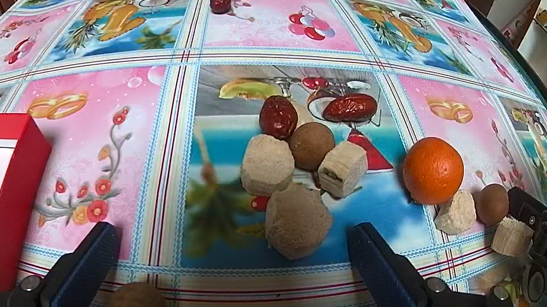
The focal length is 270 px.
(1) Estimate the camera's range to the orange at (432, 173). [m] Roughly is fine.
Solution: 0.10 meters
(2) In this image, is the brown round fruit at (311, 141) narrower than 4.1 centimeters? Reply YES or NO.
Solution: YES
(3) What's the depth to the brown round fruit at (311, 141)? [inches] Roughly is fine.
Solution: 5 inches
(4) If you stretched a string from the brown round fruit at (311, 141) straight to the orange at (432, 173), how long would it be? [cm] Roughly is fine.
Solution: 6 centimeters
